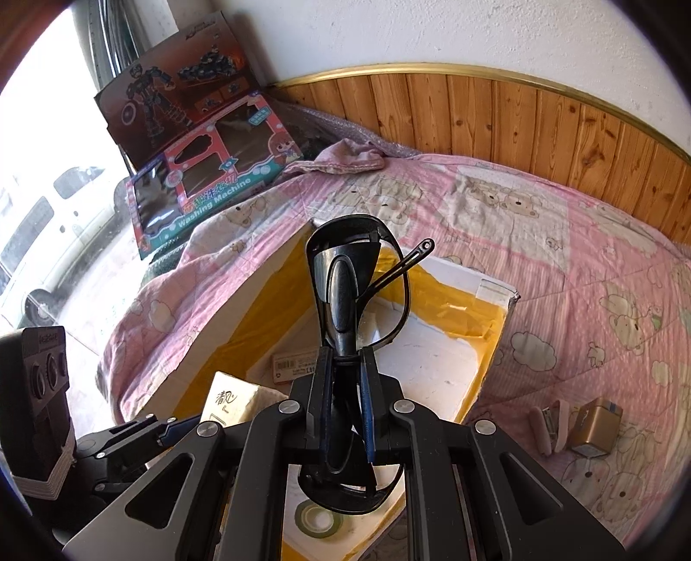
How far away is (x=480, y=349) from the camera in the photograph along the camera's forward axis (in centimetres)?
25.7

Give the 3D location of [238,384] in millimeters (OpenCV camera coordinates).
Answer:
(-60, 57, 138)

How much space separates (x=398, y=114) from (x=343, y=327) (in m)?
0.593

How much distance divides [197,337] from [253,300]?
2.85 inches

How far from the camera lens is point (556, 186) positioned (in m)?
0.388

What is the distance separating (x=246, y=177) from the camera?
0.563 metres

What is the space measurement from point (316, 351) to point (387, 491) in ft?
0.733

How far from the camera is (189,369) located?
0.738 ft

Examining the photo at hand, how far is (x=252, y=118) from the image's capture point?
57.5 centimetres

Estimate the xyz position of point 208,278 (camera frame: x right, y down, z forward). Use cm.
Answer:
(-25.4, -1.5, 46.2)

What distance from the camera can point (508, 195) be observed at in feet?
1.383

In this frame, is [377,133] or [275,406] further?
[377,133]

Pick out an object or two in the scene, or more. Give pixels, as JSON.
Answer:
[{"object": "small gold box", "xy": [596, 425]}, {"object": "pink stapler", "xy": [551, 427]}]

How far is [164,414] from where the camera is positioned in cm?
20.9

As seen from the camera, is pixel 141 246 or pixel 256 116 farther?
pixel 256 116

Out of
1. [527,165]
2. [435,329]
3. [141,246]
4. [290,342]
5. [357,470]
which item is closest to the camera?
[357,470]

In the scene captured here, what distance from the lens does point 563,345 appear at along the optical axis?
9.40 inches

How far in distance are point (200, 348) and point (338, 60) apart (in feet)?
2.163
